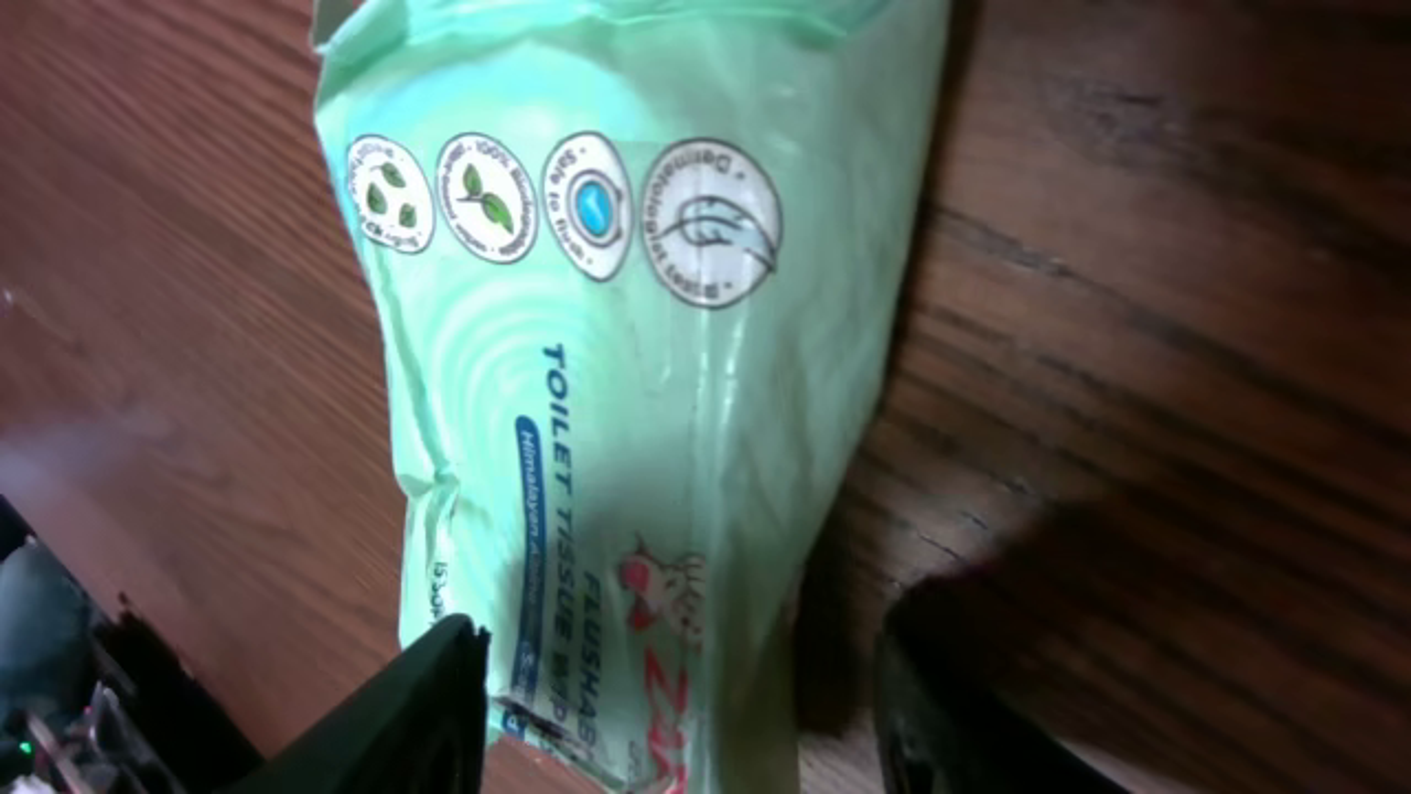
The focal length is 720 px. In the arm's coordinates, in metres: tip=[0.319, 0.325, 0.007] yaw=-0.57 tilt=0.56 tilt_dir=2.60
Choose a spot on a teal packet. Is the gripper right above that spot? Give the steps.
Teal packet: at (625, 166)
Spot straight below the gripper: (697, 656)
Gap right in the image ≈ -0.005 m
Gap up in the image ≈ 0.062 m
Image right, in the arm's axes = (cos(yaw), sin(yaw)) = (cos(-0.57), sin(-0.57)) = (0.842, -0.540)
Image up, in the arm's axes = (-sin(yaw), cos(yaw)) = (0.540, 0.842)
Move = gap right · image right + gap up · image up = -0.005 · (0.842, -0.540) + 0.062 · (0.540, 0.842) = (0.029, 0.055) m
New position = tip + move = (0.319, 0.325) + (0.029, 0.055) = (0.348, 0.380) m
Distance to move = √(0.029² + 0.055²) = 0.062 m
Lined up (within 0.02 m)? 0.062 ≥ 0.02, so no
